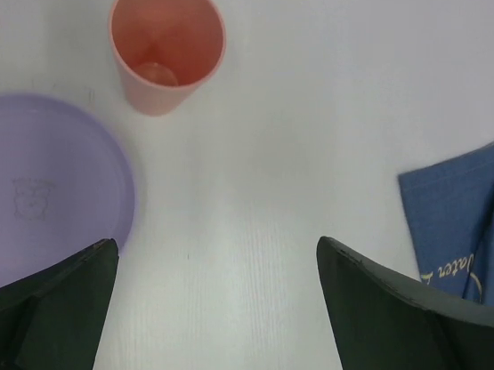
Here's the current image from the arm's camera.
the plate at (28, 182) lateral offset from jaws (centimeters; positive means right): -18
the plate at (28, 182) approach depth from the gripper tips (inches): 6
